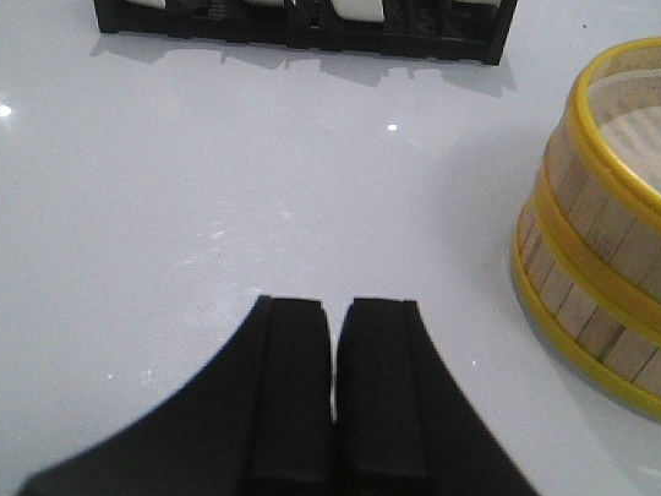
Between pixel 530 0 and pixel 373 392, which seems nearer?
pixel 373 392

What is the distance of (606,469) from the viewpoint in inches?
12.88

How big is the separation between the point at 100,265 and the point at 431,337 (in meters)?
0.22

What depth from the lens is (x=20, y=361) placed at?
13.64 inches

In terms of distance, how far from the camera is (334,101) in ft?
1.76

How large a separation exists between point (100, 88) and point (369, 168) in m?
0.25

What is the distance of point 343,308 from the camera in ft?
1.26

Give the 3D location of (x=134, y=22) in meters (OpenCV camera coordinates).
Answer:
(-0.193, -0.221, 0.580)

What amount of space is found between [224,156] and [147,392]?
20.5 cm

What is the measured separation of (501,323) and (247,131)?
10.08 inches

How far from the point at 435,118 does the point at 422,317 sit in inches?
8.70

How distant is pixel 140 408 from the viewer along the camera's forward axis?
332 millimetres

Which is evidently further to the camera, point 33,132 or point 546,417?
point 33,132

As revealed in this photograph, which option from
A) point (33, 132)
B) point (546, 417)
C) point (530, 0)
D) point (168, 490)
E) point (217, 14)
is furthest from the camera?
point (530, 0)

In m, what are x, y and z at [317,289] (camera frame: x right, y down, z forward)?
(-0.008, 0.027, 0.394)

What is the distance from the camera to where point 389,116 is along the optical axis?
52.5 centimetres

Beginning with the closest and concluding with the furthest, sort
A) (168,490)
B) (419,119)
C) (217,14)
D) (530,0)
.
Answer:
(168,490), (419,119), (217,14), (530,0)

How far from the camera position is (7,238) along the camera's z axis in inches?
15.94

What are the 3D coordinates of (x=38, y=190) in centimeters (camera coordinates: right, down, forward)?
(-21.0, -4.2, 43.6)

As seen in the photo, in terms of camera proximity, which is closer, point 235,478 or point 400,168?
point 235,478

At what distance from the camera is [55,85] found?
1.712 ft

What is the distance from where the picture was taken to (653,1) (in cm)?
71.7

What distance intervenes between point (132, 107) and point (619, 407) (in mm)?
425
